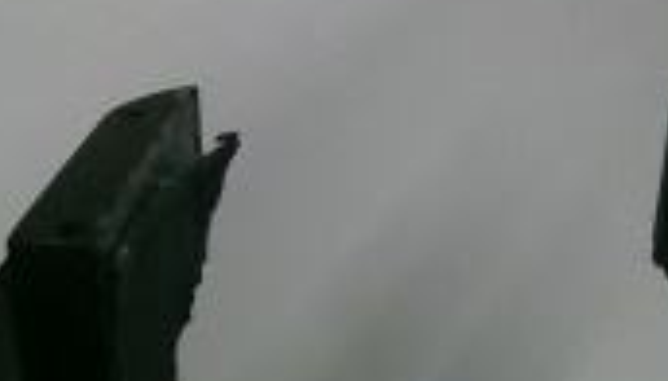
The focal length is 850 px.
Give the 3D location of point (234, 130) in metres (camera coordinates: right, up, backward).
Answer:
(-0.024, 0.015, -0.208)

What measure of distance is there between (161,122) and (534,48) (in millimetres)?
158

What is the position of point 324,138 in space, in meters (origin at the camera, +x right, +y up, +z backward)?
(-0.002, 0.013, -0.209)

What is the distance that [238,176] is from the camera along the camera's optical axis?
20.2 cm

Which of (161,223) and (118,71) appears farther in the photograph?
(118,71)

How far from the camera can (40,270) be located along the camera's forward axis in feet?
0.23

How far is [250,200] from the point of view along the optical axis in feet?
0.66

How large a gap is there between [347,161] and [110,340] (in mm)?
137

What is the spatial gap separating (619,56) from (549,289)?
0.245 feet

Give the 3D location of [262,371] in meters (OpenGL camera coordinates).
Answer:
(-0.015, -0.037, -0.181)

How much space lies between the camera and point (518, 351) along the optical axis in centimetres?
18.7

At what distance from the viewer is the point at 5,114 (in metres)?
0.21

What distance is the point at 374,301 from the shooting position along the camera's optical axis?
19.0cm

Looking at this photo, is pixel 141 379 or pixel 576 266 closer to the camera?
pixel 141 379

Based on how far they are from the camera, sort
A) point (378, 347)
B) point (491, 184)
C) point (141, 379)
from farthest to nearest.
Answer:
1. point (491, 184)
2. point (378, 347)
3. point (141, 379)

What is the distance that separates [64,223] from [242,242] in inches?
4.77

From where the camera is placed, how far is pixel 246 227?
196 mm

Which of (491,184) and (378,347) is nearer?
(378,347)

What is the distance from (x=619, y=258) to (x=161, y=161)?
142mm

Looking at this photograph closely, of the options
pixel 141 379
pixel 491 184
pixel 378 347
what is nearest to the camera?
pixel 141 379

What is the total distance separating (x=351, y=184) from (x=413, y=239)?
20mm

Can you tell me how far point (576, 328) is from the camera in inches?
7.50

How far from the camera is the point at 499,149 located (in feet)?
0.69
